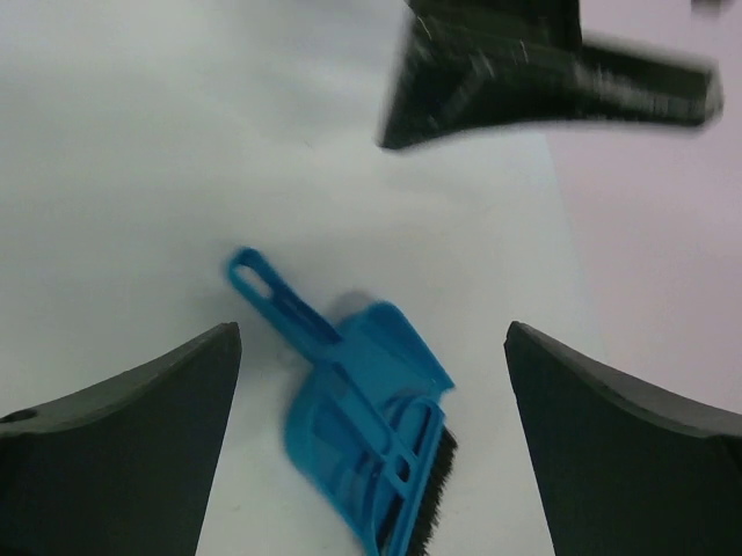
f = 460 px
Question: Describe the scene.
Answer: A blue dustpan and a brush with dark bristles lie on a plain pale surface. Dark gripper fingers show at the lower left and lower right, and a blurry dark object juts in at the top. A pinkish area fills the right side.

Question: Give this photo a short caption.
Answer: Blue dustpan and brush below a gripper

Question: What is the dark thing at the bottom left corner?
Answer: A gripper finger

Question: Side offset from my fingertips to the brush at [430, 492]?
Answer: That's 39 millimeters to the right.

